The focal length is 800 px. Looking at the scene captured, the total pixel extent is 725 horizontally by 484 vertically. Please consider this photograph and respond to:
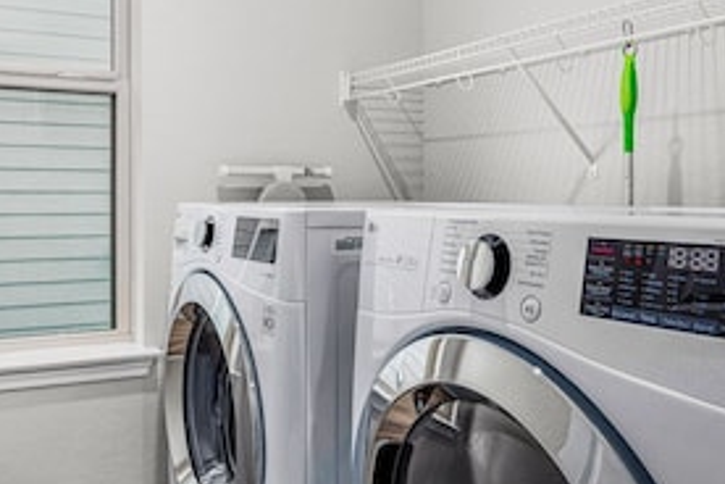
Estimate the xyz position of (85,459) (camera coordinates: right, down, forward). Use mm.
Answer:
(-703, 536, 2042)

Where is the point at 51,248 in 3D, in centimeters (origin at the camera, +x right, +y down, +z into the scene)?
(-83, 2, 207)

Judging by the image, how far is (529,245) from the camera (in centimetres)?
95

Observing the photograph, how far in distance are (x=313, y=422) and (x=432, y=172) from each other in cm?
126

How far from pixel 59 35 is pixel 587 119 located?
4.50 feet

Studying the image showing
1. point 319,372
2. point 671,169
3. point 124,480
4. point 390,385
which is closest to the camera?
point 390,385

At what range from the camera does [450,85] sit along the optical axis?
7.89ft

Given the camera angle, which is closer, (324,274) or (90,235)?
(324,274)

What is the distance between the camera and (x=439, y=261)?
3.58 ft

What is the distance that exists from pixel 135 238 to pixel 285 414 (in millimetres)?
909

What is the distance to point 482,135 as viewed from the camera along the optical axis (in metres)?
2.28

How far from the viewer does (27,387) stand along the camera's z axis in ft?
6.37

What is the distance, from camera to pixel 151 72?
6.68 ft

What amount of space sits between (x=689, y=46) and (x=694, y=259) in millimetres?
1092

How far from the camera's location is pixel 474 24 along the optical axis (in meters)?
2.29

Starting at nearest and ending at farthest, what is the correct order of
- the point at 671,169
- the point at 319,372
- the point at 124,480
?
the point at 319,372
the point at 671,169
the point at 124,480

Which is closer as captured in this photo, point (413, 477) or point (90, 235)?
point (413, 477)

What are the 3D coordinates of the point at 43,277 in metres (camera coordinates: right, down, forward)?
(-0.84, 0.09, 2.06)

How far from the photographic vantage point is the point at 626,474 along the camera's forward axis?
82 cm

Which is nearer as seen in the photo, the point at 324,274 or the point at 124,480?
the point at 324,274

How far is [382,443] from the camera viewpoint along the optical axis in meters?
1.18

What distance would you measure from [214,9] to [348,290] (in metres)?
1.07

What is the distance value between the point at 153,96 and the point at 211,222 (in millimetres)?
543
